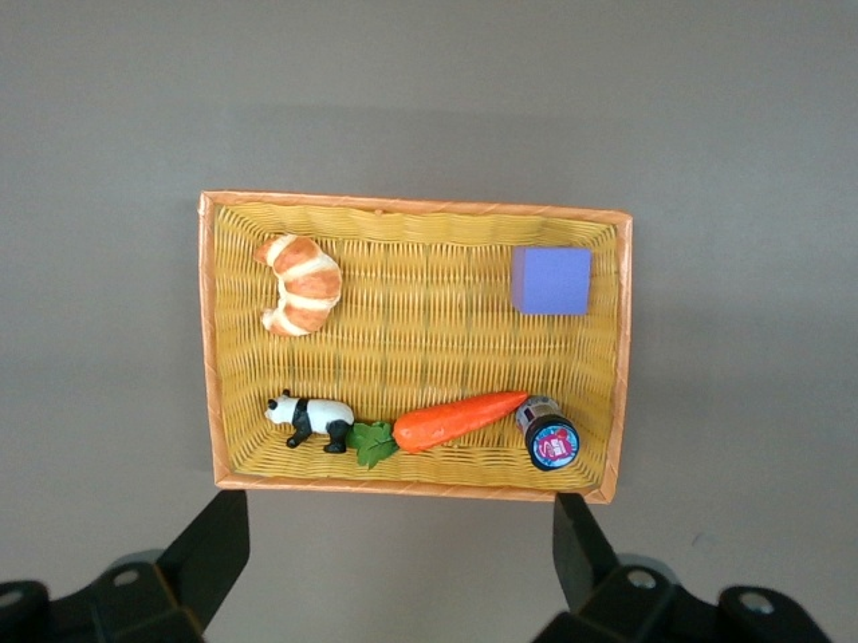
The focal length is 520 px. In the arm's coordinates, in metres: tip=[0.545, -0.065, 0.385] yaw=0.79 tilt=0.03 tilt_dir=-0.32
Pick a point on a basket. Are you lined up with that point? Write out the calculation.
Basket: pixel (424, 328)
Spot straight below the gripper: (419, 345)
Gap right in the image ≈ 0.006 m
Gap up in the image ≈ 0.017 m
Image right, in the arm's axes = (cos(yaw), sin(yaw)) = (cos(0.79), sin(0.79)) = (0.704, 0.710)
Image up, in the arm's axes = (-sin(yaw), cos(yaw)) = (-0.710, 0.704)
Move = gap right · image right + gap up · image up = 0.006 · (0.704, 0.710) + 0.017 · (-0.710, 0.704) = (-0.008, 0.016) m
Target = tip + move = (0.545, -0.065) + (-0.008, 0.016) = (0.537, -0.049) m
Distance to move = √((-0.008)² + 0.016²) = 0.018 m
Lined up (within 0.02 m)? 0.018 < 0.02, so yes
